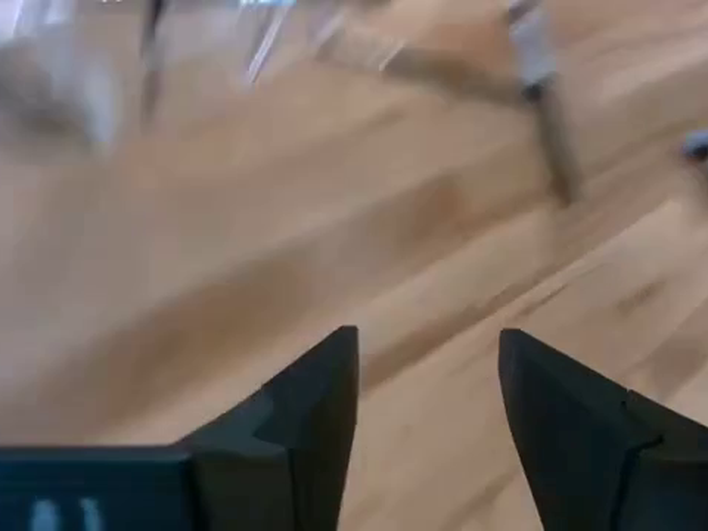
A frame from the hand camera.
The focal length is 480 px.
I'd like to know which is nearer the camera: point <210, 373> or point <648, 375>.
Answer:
Point <210, 373>
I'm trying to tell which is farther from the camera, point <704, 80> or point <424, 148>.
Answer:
Point <704, 80>
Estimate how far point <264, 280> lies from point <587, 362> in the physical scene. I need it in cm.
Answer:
Approximately 22.3 cm
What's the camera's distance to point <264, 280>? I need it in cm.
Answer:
Approximately 24.0 cm
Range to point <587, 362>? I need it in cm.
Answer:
Approximately 31.2 cm
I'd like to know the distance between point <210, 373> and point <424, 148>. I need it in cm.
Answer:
Approximately 16.6 cm
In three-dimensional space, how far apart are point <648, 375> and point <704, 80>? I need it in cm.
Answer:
Approximately 24.5 cm
